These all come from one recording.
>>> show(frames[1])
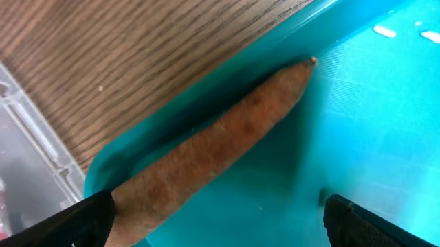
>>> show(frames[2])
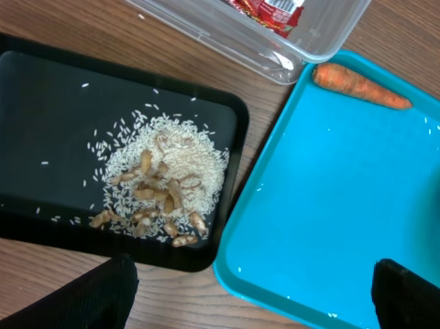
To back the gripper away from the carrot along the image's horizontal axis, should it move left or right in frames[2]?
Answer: left
